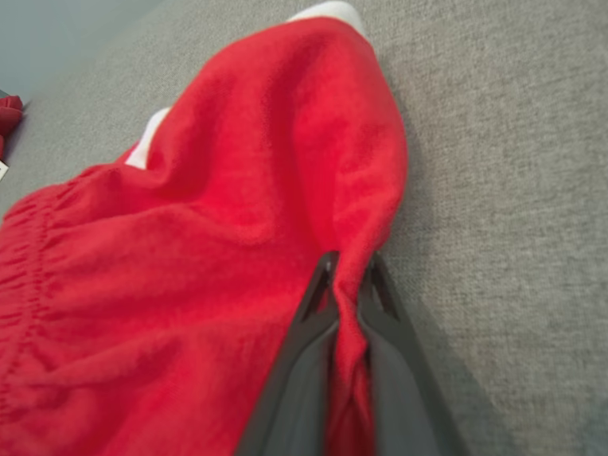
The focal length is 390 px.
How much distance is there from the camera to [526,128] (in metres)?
0.098

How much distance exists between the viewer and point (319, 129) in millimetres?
116

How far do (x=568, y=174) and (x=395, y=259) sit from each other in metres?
0.048

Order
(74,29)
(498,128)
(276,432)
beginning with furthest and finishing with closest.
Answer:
(74,29), (498,128), (276,432)

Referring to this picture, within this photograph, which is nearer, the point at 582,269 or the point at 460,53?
the point at 582,269

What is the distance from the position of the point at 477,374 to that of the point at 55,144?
1.027 ft

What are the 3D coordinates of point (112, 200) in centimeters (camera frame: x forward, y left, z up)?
(14.2, 6.7, 0.9)

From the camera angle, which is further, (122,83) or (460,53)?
(122,83)

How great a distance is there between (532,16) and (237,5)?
6.28 inches

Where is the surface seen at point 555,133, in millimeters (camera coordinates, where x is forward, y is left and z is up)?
(93, -64, 24)

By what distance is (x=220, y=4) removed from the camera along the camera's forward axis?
23.1 cm

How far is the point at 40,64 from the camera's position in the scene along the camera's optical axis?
2.558 feet

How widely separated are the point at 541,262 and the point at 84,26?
81.8cm

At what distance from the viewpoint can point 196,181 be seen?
0.133 metres

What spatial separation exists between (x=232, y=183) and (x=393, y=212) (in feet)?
0.174

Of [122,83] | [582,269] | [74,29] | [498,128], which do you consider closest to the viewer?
[582,269]

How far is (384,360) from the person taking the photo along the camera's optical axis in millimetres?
69

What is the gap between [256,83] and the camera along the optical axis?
0.118m

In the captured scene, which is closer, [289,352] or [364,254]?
[289,352]

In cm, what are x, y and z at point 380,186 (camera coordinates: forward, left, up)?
(10.1, -2.0, 1.1)

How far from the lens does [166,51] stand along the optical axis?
0.801 feet

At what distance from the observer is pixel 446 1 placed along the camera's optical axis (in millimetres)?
130

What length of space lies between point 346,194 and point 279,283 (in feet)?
0.107
